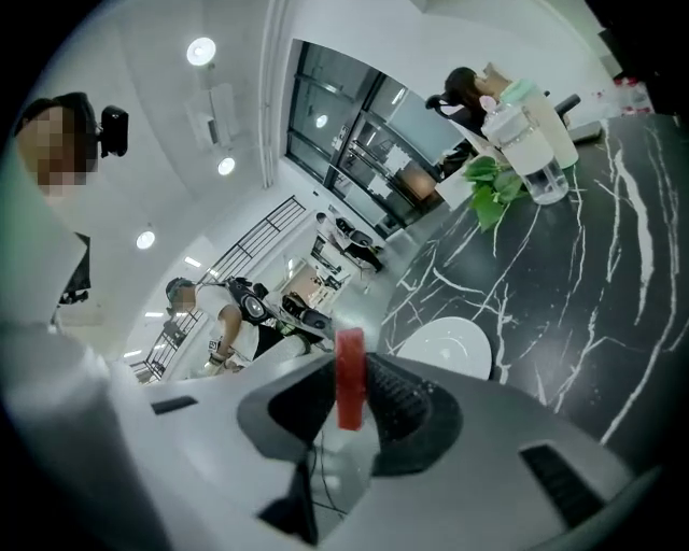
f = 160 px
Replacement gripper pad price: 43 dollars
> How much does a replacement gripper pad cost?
43 dollars
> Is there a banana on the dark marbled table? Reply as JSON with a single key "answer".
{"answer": "no"}
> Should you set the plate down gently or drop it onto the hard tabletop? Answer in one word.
Gently
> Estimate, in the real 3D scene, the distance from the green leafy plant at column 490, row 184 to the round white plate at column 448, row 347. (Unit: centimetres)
48
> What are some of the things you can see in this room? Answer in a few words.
table, plate, bottles, leaves, people, railing, glass doors
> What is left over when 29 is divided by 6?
A remainder of 5
